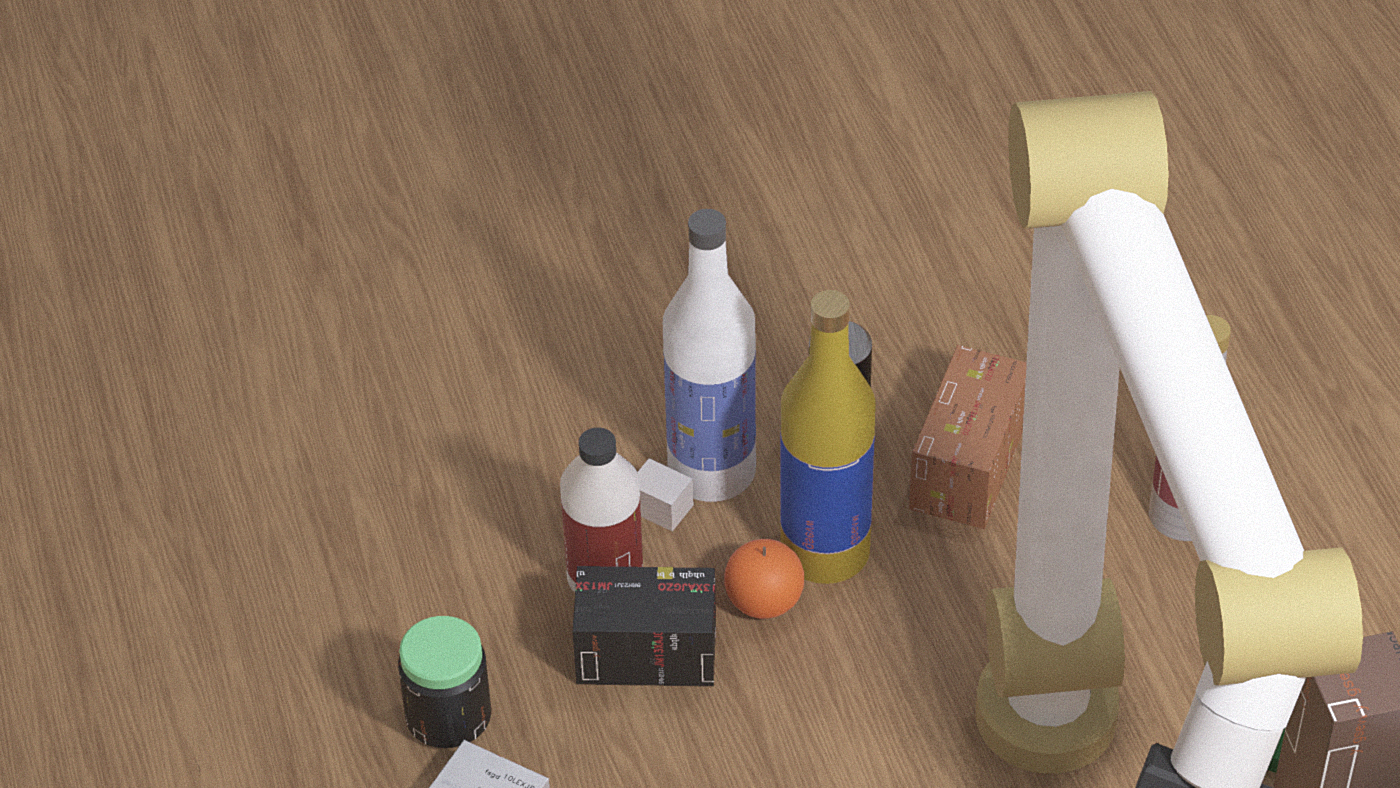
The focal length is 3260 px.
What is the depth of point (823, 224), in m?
3.009
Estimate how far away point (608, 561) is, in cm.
267.6
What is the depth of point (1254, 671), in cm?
218.1
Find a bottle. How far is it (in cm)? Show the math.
Position in the image: (600, 507)
Edges: (562, 511), (639, 505)
Apparent size = sqrt((639 - 562)^2 + (511 - 505)^2) = 77 px
True size ≈ 6.2 cm
Depth = focal length * true size / apparent size = 3260 * 6.2 / 77 = 262.5 cm
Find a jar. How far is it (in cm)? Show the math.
Position in the image: (444, 682)
Edges: (435, 616), (453, 747)
Apparent size = sqrt((453 - 435)^2 + (747 - 616)^2) = 132 px
True size ≈ 10.8 cm
Depth = focal length * true size / apparent size = 3260 * 10.8 / 132 = 266.7 cm
